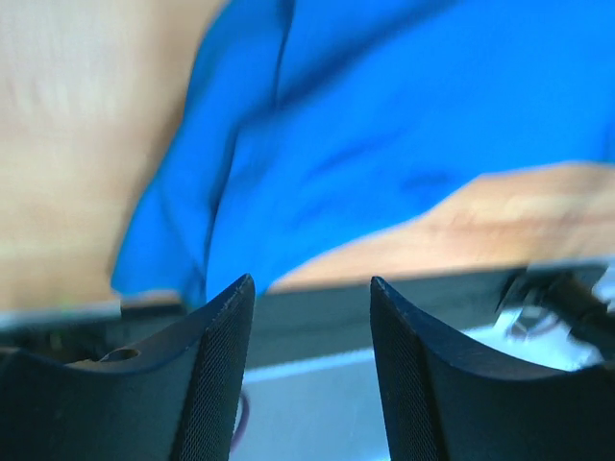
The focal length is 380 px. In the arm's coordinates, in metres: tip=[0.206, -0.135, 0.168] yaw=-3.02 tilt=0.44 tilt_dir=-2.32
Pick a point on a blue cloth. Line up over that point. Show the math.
Blue cloth: pixel (338, 115)
Where the gripper would land: (243, 155)
Error right in the picture ≈ 0.070 m
Error up in the picture ≈ 0.023 m
Picture right, in the arm's axes = (cos(yaw), sin(yaw)) = (cos(-3.02), sin(-3.02)) = (-0.993, -0.121)
Picture up, in the arm's axes = (-sin(yaw), cos(yaw)) = (0.121, -0.993)
Move = error right * picture right + error up * picture up = 0.070 * (-0.993, -0.121) + 0.023 * (0.121, -0.993) = (-0.067, -0.031) m
Target = tip + move = (0.206, -0.135) + (-0.067, -0.031) = (0.139, -0.166) m
Distance to move = sqrt((-0.067)^2 + (-0.031)^2) = 0.074 m
Lined up before the move (within 0.02 m)? 0.074 >= 0.02, so no
